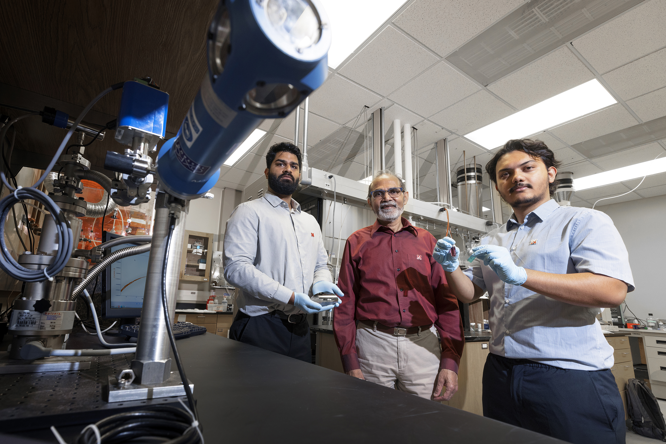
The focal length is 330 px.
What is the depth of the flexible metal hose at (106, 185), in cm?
131.6
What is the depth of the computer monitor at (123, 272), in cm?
129.5
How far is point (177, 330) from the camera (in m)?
0.965
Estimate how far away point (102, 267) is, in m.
0.571
